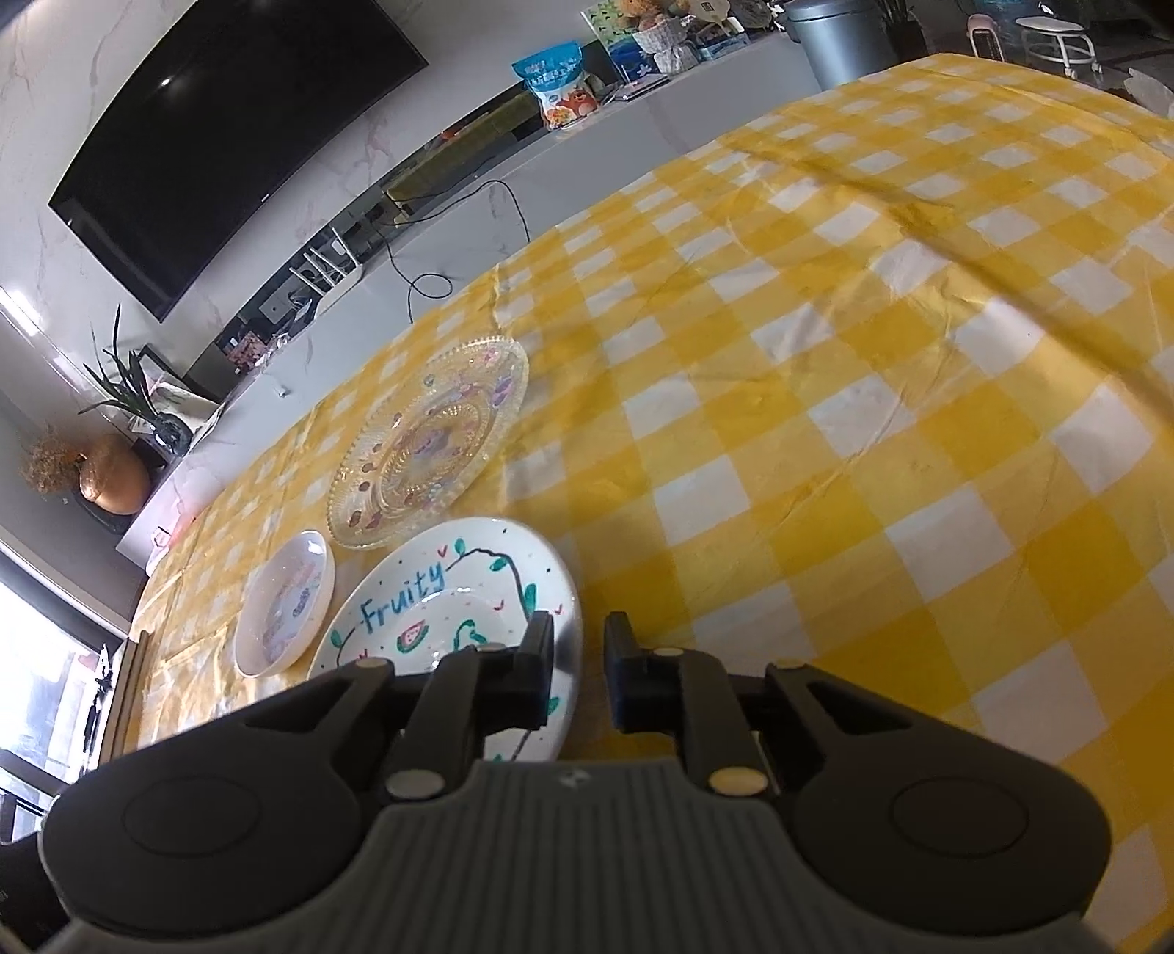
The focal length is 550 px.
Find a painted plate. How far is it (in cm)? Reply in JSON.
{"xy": [434, 435], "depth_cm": 31.0}
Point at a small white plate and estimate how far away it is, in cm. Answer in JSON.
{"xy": [287, 594], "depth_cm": 30.5}
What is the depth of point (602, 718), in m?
0.152
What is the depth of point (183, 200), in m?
1.174
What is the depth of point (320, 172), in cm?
131.8
